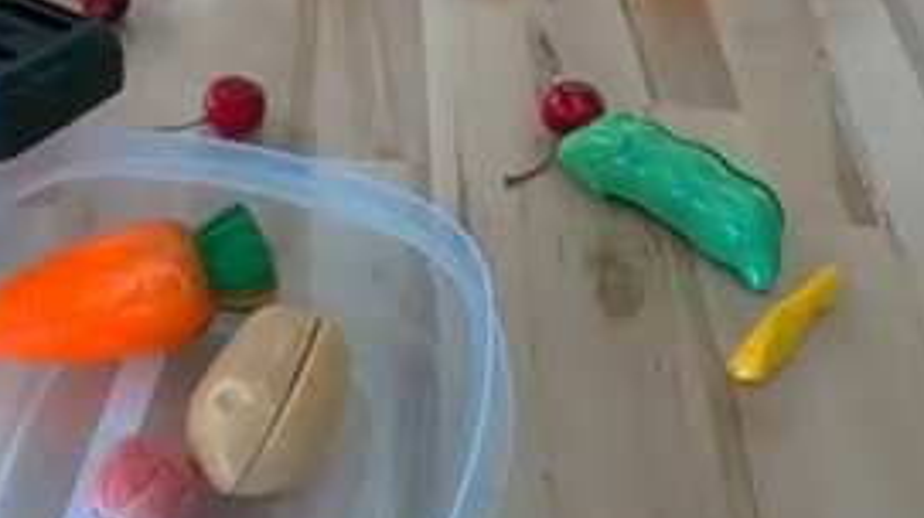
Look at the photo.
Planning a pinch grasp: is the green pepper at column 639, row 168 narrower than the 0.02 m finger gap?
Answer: No.
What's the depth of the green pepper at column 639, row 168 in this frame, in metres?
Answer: About 0.39 m.
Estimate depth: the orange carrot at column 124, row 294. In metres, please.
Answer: About 0.31 m.
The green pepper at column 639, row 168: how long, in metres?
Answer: About 0.08 m.
